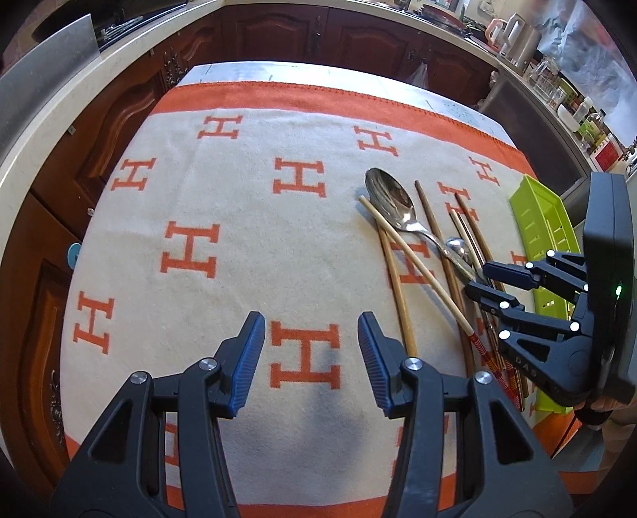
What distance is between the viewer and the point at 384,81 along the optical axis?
34.6cm

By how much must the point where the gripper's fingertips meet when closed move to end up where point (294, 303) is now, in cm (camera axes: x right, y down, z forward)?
(-1.2, 0.1, 3.4)

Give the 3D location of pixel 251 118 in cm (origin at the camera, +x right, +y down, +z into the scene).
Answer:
(-6.8, -14.8, 24.2)

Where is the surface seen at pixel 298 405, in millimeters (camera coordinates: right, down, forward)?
(-9, 99, 135)

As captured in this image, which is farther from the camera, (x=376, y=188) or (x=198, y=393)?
(x=376, y=188)

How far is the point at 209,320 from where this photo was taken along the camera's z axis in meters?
0.151

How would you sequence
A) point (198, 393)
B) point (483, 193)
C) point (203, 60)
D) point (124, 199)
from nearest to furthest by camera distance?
point (198, 393), point (124, 199), point (483, 193), point (203, 60)

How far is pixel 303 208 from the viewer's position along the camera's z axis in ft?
0.652

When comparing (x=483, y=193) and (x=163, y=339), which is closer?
(x=163, y=339)

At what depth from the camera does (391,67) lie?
704 millimetres

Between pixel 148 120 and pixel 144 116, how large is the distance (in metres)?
0.155

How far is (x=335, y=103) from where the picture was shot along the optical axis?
27.6 centimetres

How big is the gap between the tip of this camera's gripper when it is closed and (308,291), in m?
0.040

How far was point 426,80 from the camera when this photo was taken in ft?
2.337

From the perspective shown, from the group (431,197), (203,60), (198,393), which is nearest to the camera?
(198,393)

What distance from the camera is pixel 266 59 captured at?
676 mm

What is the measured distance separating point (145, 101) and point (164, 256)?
1.225 ft

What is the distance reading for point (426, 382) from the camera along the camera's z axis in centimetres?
6.4

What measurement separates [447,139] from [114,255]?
414 mm

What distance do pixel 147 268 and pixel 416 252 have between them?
219mm

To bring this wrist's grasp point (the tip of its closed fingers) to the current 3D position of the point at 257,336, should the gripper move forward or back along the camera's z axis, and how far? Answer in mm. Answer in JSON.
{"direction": "back", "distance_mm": 24}

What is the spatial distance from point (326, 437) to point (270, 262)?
129 millimetres

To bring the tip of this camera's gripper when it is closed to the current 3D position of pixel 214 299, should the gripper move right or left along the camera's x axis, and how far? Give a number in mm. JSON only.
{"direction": "left", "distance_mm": 67}

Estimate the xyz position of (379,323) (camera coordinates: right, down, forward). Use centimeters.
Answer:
(4.8, 5.2, 16.6)

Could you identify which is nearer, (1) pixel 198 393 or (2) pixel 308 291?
(1) pixel 198 393

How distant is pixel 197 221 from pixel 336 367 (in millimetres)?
151

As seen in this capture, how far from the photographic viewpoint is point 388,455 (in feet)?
0.402
